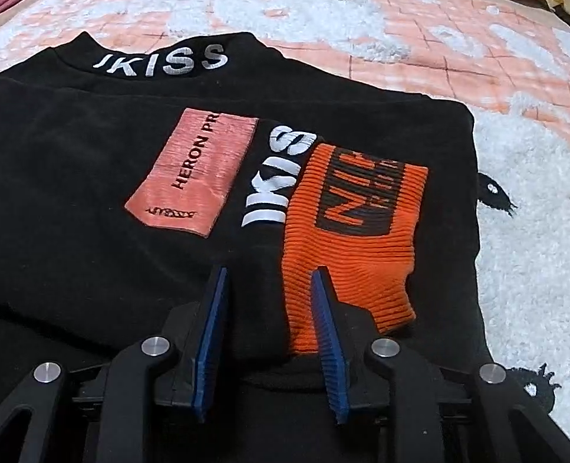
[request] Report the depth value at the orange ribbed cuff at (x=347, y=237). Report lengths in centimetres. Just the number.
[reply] 13.2
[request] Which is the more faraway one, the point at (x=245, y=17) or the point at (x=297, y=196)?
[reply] point at (x=245, y=17)
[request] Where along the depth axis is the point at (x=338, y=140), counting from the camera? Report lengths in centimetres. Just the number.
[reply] 17.0
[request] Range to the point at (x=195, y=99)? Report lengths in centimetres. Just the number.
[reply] 19.0
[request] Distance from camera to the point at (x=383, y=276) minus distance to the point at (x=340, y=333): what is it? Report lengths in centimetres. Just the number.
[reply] 3.3
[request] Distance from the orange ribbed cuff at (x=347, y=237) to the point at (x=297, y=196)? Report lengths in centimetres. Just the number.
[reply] 2.7
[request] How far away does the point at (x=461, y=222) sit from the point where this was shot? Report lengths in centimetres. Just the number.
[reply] 14.4
